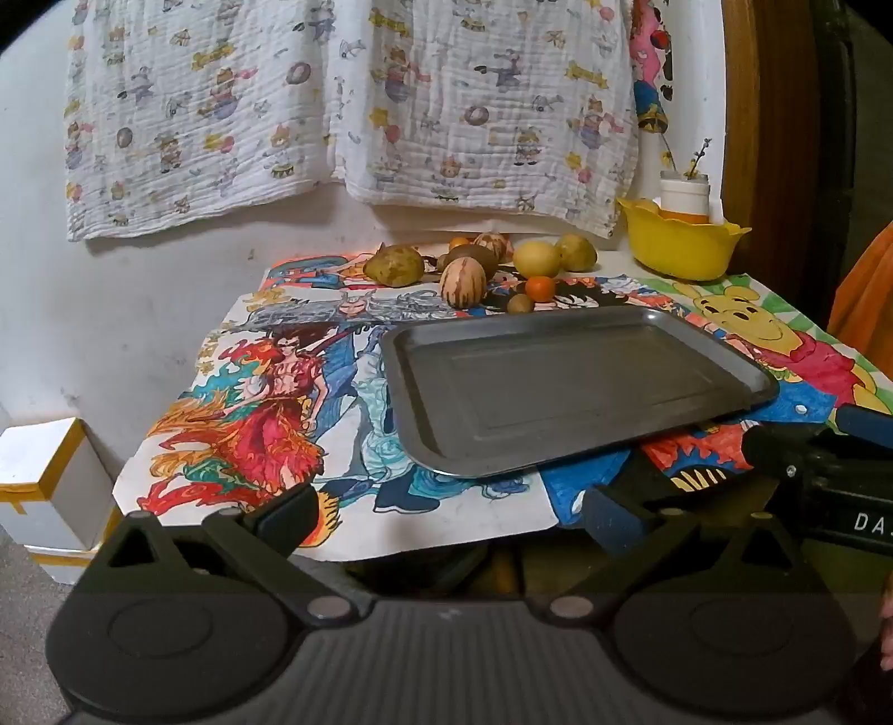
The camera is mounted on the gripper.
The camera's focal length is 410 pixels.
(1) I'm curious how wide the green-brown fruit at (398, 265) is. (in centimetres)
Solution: That'd be about 5.1 centimetres.
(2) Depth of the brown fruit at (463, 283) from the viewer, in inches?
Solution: The depth is 16.4 inches.
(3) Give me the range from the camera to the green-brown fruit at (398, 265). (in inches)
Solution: Looks like 18.5 inches.
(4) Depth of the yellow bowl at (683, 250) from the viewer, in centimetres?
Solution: Around 49.9 centimetres.
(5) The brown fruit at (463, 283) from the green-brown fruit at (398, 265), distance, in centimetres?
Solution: approx 9.8 centimetres
